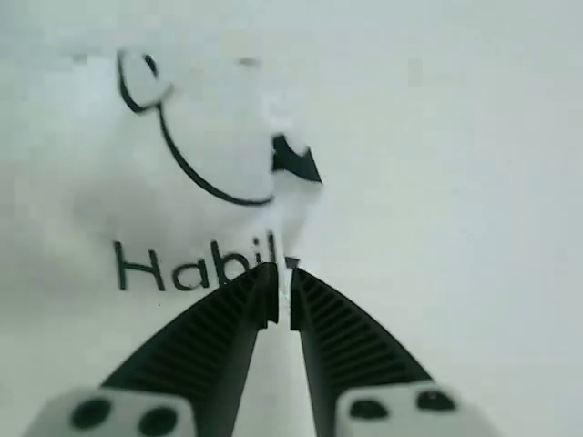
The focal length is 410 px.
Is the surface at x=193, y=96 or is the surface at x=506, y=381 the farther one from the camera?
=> surface at x=506, y=381
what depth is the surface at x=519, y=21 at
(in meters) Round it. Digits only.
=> 0.20
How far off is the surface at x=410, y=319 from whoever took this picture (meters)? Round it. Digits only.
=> 0.21
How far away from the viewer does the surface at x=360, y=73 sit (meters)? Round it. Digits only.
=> 0.19
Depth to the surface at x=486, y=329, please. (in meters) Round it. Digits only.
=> 0.22
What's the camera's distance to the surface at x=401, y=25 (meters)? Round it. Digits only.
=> 0.19
